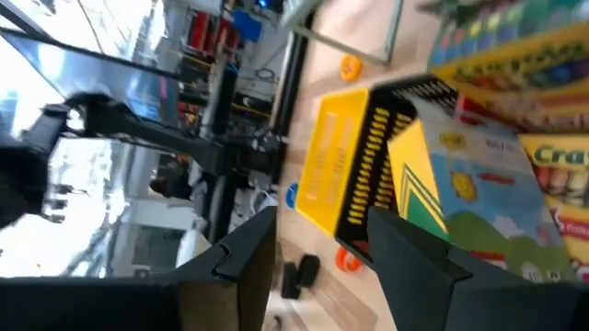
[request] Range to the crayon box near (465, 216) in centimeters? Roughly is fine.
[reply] ~14 cm
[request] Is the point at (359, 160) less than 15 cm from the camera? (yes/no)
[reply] No
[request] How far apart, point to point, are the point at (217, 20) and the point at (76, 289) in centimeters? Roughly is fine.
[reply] ~544 cm
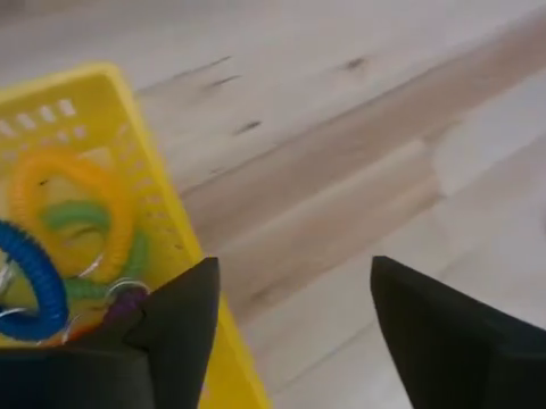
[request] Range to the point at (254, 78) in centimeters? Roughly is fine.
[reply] ~20 cm
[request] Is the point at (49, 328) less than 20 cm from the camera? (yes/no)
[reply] Yes
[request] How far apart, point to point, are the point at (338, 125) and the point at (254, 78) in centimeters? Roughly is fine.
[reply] ~6 cm
